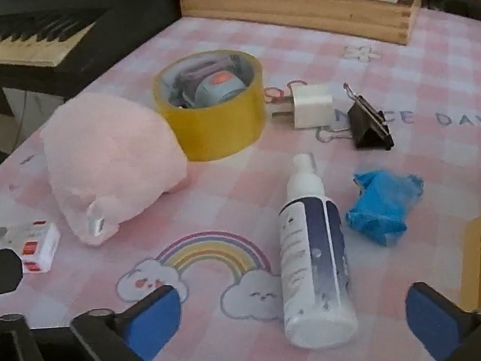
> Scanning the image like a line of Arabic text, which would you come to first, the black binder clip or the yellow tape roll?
The black binder clip.
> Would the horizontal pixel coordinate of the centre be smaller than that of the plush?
No.
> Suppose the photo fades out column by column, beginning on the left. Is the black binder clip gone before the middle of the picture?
No.
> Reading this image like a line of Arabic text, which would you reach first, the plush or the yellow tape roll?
The yellow tape roll.
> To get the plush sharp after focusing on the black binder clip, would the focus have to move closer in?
Yes.
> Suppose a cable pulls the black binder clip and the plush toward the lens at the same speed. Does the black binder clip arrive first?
No.
